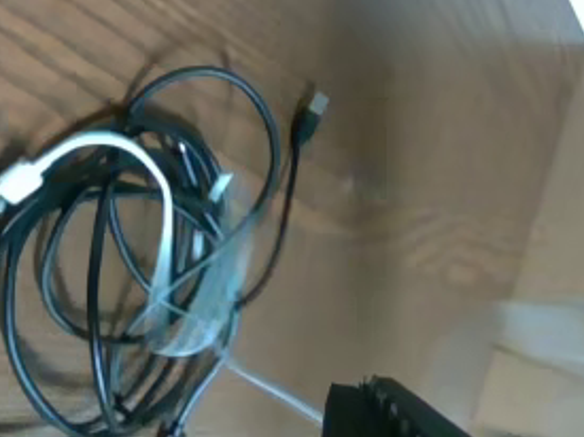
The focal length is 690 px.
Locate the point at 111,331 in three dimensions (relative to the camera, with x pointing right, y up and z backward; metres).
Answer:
(-0.090, -0.057, -0.336)

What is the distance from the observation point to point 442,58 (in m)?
0.601

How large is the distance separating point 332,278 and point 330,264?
15mm

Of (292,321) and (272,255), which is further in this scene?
(292,321)

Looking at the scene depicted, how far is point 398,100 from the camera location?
550mm

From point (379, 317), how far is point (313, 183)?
7.63 inches

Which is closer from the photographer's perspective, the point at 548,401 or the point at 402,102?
the point at 402,102

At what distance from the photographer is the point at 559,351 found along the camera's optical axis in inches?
38.16

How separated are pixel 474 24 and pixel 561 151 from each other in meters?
0.397

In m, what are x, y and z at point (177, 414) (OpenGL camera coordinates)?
(-0.067, -0.114, -0.403)

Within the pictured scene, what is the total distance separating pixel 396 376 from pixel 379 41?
334mm

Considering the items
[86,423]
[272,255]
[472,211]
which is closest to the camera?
[86,423]

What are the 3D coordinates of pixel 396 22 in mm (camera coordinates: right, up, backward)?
(73, 142, -514)

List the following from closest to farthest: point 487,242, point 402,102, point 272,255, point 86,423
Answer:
point 86,423, point 272,255, point 402,102, point 487,242

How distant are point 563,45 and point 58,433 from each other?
2.560 feet

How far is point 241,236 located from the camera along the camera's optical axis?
41.1cm

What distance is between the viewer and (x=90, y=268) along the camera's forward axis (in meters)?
0.310

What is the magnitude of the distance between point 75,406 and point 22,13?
18.9 centimetres

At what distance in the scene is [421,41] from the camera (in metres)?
0.558

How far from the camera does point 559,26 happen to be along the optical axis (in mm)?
858

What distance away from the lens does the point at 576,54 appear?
945mm

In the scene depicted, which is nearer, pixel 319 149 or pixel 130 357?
pixel 130 357

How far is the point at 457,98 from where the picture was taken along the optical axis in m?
0.651
